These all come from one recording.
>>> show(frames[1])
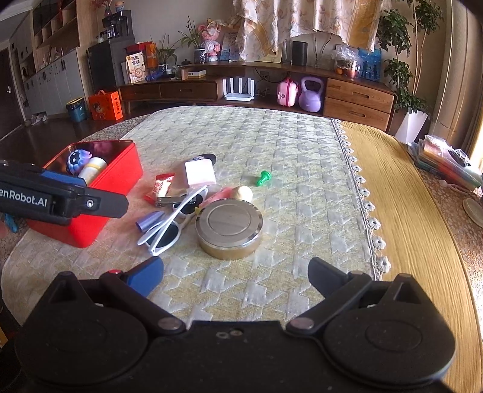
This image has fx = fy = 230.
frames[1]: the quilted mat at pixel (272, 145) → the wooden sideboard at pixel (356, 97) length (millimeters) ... 1284
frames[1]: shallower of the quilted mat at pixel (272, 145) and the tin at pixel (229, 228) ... tin
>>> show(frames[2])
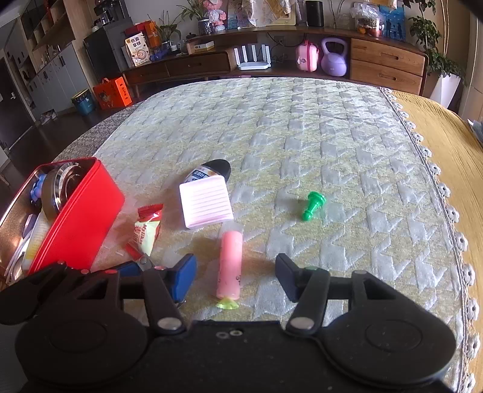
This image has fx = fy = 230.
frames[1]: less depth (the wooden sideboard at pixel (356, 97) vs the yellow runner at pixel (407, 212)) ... yellow runner
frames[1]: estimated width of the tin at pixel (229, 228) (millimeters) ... 72
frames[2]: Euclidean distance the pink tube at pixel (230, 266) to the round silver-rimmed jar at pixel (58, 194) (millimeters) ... 171
